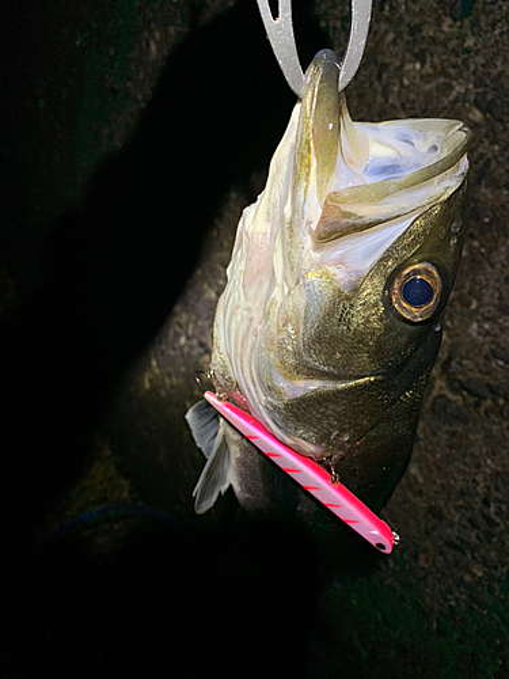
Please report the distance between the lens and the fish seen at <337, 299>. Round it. approximately 10 inches
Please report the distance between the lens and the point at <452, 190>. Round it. approximately 9 inches
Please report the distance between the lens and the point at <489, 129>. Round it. approximately 13 inches
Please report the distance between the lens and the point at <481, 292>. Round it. approximately 14 inches
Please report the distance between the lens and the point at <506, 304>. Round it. approximately 14 inches
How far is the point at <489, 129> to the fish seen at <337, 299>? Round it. approximately 6 inches
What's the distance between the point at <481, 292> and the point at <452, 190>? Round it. approximately 6 inches
